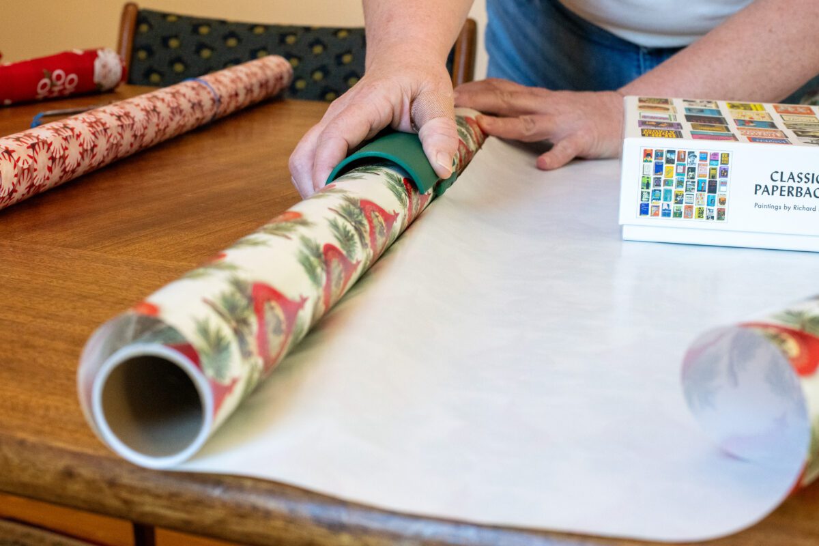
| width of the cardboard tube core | 44 mm |
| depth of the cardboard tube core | 468 mm |
